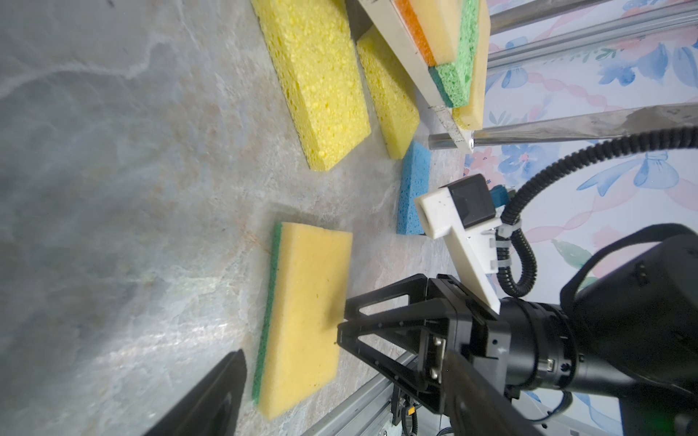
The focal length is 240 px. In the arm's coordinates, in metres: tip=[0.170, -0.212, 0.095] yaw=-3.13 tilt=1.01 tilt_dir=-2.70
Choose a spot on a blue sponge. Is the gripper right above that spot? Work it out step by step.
Blue sponge: pixel (418, 158)
Spot straight below the gripper: (226, 305)
Gap right in the image ≈ 0.272 m
Gap up in the image ≈ 0.105 m
Image right, in the arm's axes = (cos(yaw), sin(yaw)) = (cos(-3.13), sin(-3.13)) = (-1.000, -0.012)
Image up, in the arm's axes = (-sin(yaw), cos(yaw)) = (0.012, -1.000)
Move = gap right × image right + gap up × image up = 0.272 × (-1.000, -0.012) + 0.105 × (0.012, -1.000) = (-0.271, -0.108) m
Target = tip + move = (0.170, -0.212) + (-0.271, -0.108) = (-0.101, -0.320) m
Distance to move = √((-0.271)² + (-0.108)²) = 0.292 m
Lined up (within 0.02 m)? 0.292 ≥ 0.02, so no
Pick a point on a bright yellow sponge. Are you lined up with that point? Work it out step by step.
Bright yellow sponge: pixel (299, 348)
Spot straight below the gripper: (226, 305)
Gap right in the image ≈ 0.039 m
Gap up in the image ≈ -0.039 m
Image right, in the arm's axes = (cos(yaw), sin(yaw)) = (cos(-3.13), sin(-3.13)) = (-1.000, -0.012)
Image up, in the arm's axes = (-sin(yaw), cos(yaw)) = (0.012, -1.000)
Move = gap right × image right + gap up × image up = 0.039 × (-1.000, -0.012) + (-0.039) × (0.012, -1.000) = (-0.039, 0.039) m
Target = tip + move = (0.170, -0.212) + (-0.039, 0.039) = (0.131, -0.173) m
Distance to move = √((-0.039)² + 0.039²) = 0.055 m
Lined up (within 0.02 m)? 0.055 ≥ 0.02, so no
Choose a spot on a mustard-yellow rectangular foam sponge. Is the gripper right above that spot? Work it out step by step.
Mustard-yellow rectangular foam sponge: pixel (304, 26)
Spot straight below the gripper: (226, 305)
Gap right in the image ≈ 0.047 m
Gap up in the image ≈ 0.156 m
Image right, in the arm's axes = (cos(yaw), sin(yaw)) = (cos(-3.13), sin(-3.13)) = (-1.000, -0.012)
Image up, in the arm's axes = (-sin(yaw), cos(yaw)) = (0.012, -1.000)
Move = gap right × image right + gap up × image up = 0.047 × (-1.000, -0.012) + 0.156 × (0.012, -1.000) = (-0.045, -0.157) m
Target = tip + move = (0.170, -0.212) + (-0.045, -0.157) = (0.125, -0.369) m
Distance to move = √((-0.045)² + (-0.157)²) = 0.163 m
Lined up (within 0.02 m)? 0.163 ≥ 0.02, so no
